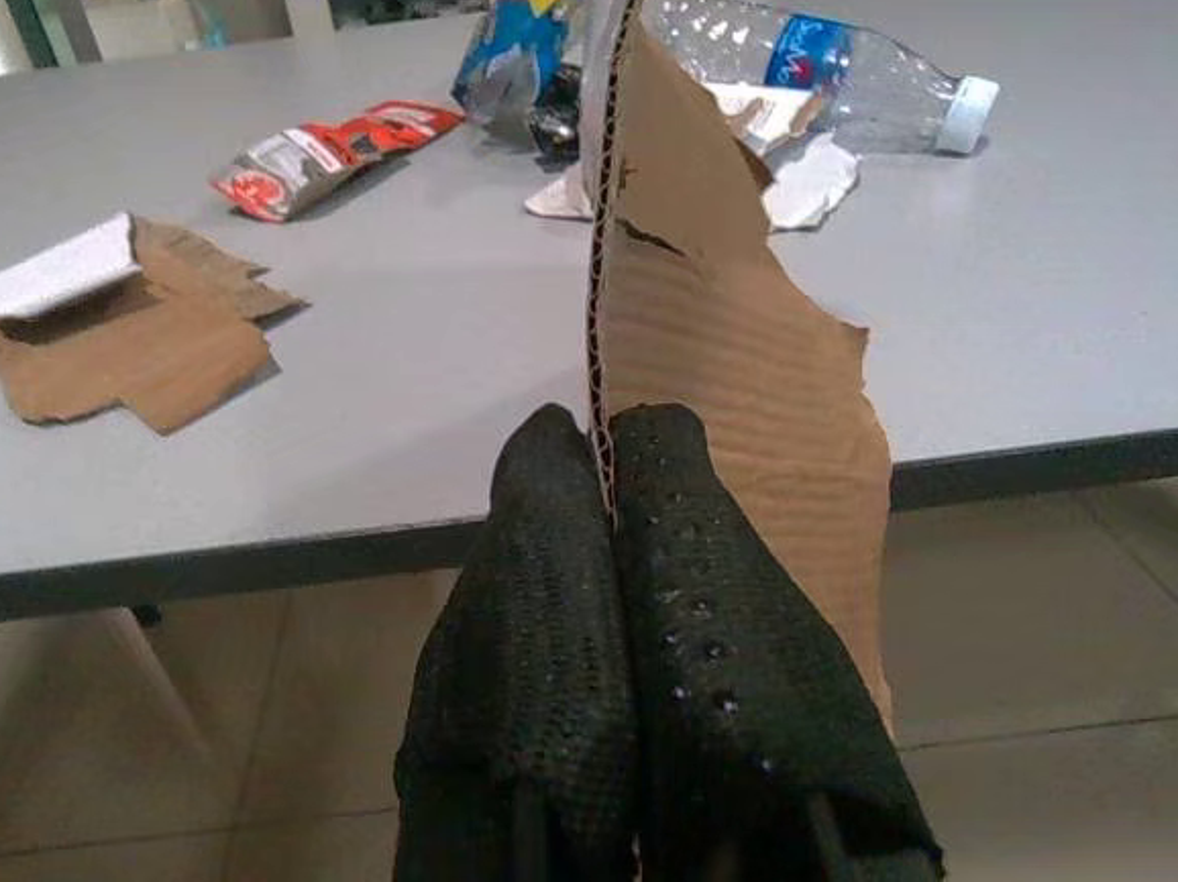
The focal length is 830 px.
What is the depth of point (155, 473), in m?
0.23
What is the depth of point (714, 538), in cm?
6.9
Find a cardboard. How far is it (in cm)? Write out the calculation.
Pixel: (164, 343)
Edge pixels: (4, 388), (253, 281)
Apparent size = sqrt((253 - 4)^2 + (388 - 281)^2) = 271 px
True size: about 8.9 cm
Depth = focal length * true size / apparent size = 830 * 8.9 / 271 = 27.3 cm
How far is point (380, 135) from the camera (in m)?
0.42
